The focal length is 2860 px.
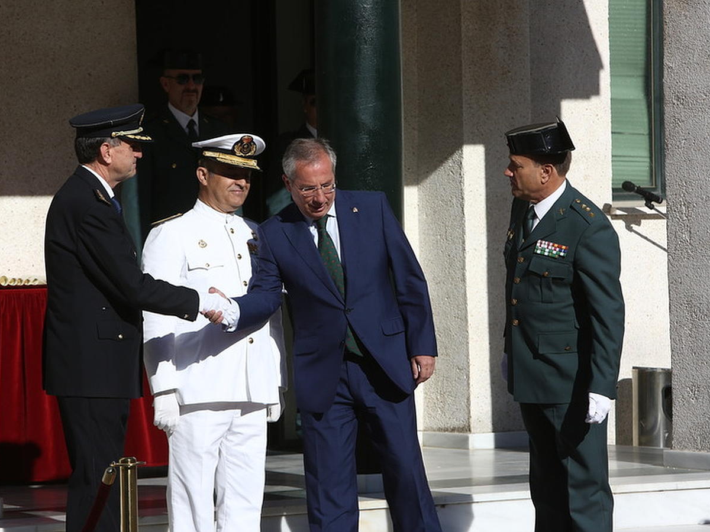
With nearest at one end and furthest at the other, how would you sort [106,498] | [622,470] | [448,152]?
[106,498]
[622,470]
[448,152]

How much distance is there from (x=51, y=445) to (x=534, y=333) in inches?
238

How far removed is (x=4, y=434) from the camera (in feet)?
57.0

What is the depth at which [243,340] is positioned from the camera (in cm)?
1226

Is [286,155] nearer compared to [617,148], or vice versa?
[286,155]

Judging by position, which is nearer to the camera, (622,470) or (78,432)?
(78,432)

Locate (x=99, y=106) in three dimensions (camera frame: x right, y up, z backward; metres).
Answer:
(-1.71, 1.07, -19.15)

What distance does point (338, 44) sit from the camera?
15.5 m

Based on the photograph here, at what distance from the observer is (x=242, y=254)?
40.7ft

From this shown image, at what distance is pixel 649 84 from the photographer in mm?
22967

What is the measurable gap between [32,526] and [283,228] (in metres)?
2.06

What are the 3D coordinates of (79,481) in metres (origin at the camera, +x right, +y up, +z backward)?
(-1.11, -0.87, -11.50)

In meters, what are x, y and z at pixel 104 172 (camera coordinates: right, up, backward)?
(-1.05, 0.39, -11.96)

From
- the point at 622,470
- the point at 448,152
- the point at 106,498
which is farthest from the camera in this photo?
the point at 448,152

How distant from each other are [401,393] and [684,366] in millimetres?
5399

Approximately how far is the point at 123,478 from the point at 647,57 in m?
13.3

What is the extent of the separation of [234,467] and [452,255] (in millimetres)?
8614

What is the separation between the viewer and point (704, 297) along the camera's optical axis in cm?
1717

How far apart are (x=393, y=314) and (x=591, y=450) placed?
3.68ft

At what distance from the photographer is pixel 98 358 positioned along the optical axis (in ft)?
38.1

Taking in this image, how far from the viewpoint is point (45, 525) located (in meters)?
13.5

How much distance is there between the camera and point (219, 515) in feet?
39.8

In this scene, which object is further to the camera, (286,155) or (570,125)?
(570,125)
